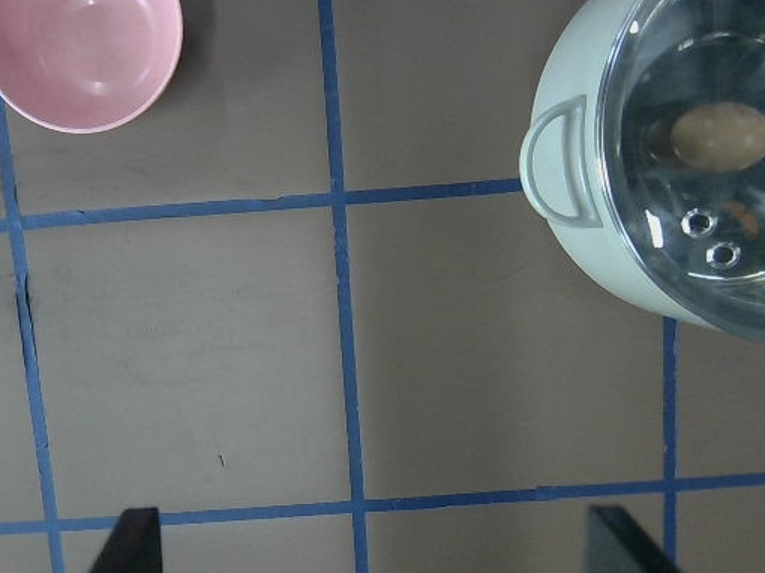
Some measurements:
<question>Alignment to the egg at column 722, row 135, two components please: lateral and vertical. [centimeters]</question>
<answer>Right 23.8 centimetres, up 11.4 centimetres.</answer>
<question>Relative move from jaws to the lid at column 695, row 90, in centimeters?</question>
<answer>Right 23.8 centimetres, up 14.6 centimetres, forward 31.0 centimetres.</answer>
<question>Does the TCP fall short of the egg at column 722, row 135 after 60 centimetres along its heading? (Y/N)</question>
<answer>N.</answer>
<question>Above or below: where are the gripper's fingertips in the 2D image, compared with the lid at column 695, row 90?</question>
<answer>Below.</answer>
